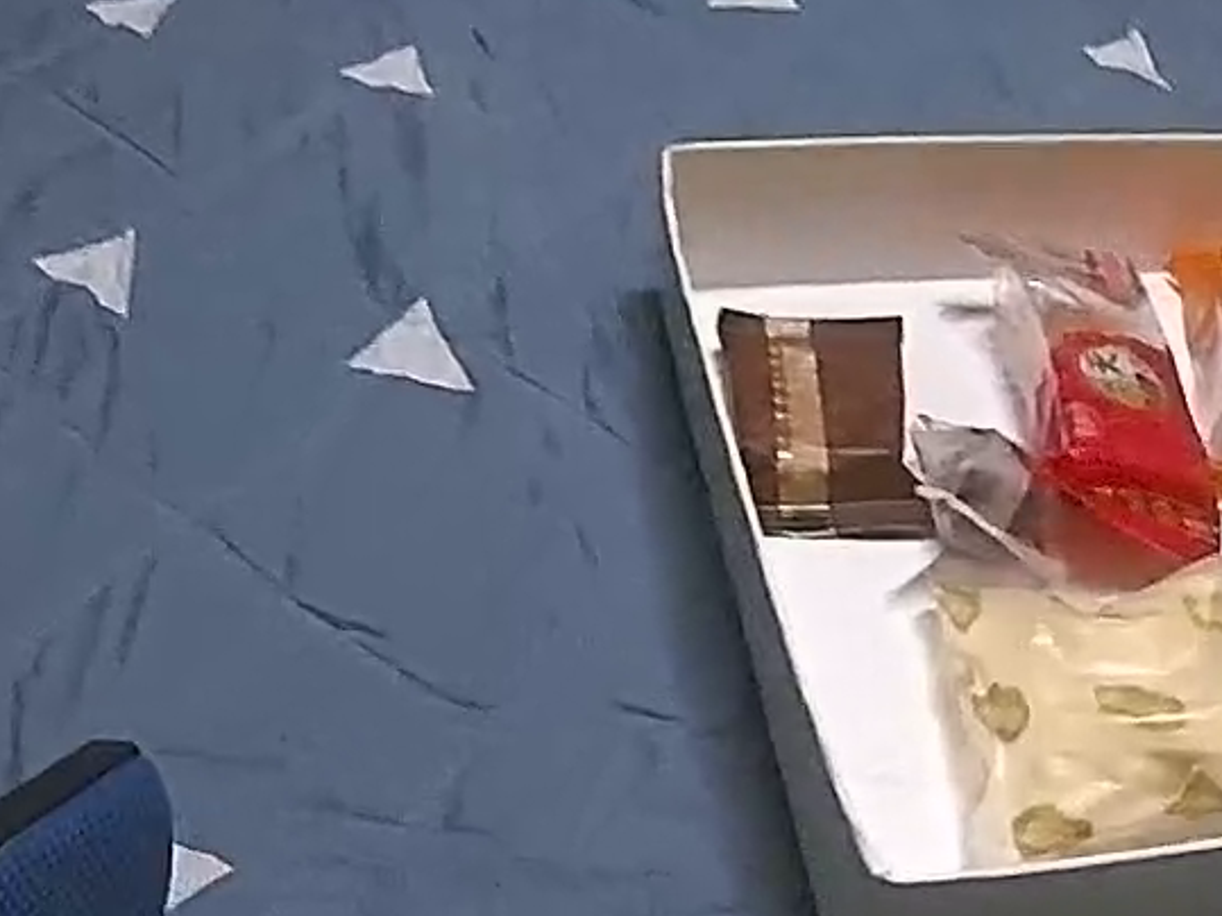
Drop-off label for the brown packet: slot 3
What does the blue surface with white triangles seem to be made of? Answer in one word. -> Fabric.
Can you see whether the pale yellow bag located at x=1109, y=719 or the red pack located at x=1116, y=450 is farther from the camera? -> red pack
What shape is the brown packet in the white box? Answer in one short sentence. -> It is roughly square and looks flat.
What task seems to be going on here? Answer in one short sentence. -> Packaged items seem to be being put into or taken out of a white box.
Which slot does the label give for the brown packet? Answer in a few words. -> Slot 3.
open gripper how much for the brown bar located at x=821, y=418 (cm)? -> 4.9
